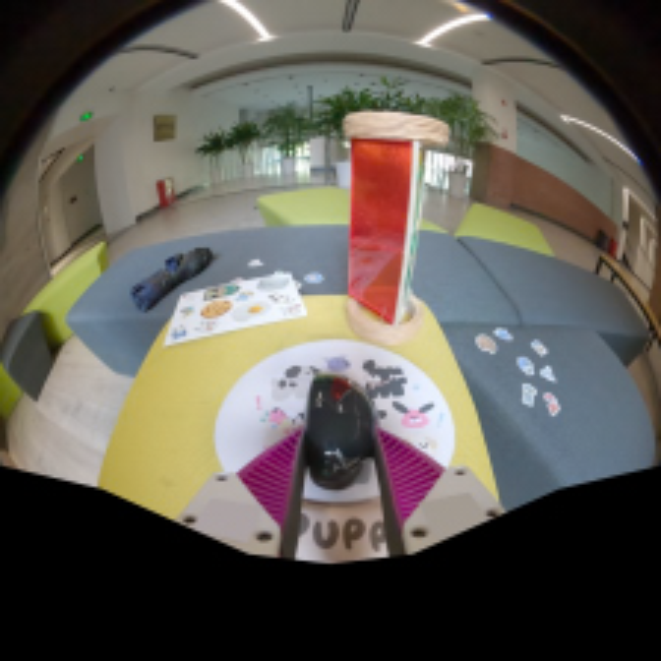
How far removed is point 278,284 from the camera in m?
0.42

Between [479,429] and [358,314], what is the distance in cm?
19.3

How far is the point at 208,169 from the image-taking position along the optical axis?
464.9cm

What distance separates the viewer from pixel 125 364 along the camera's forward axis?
677 mm

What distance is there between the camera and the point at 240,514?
0.226 ft

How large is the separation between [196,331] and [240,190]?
174.97 inches

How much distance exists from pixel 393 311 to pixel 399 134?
7.27 inches

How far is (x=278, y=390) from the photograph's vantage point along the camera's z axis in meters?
0.25

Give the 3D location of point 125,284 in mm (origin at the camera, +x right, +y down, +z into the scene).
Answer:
(-613, -135, 574)

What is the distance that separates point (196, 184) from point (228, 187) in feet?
4.29

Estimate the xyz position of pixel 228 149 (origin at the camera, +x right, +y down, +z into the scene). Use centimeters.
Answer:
(-228.4, -404.3, 434.6)

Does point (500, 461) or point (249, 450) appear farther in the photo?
point (500, 461)

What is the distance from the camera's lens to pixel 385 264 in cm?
25.8

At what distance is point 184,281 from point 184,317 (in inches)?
9.28

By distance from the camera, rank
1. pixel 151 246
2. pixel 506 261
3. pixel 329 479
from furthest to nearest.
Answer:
pixel 151 246
pixel 506 261
pixel 329 479

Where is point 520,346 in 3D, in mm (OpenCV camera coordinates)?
(324, 29, 351)

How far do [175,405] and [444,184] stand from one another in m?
4.94

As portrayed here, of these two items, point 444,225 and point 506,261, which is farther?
point 444,225

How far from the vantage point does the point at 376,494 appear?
0.550ft

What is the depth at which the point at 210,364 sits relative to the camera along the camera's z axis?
284 millimetres

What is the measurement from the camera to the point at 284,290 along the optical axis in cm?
40.2

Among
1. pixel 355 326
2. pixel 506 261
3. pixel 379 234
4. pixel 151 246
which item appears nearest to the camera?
pixel 379 234

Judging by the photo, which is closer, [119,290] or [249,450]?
[249,450]
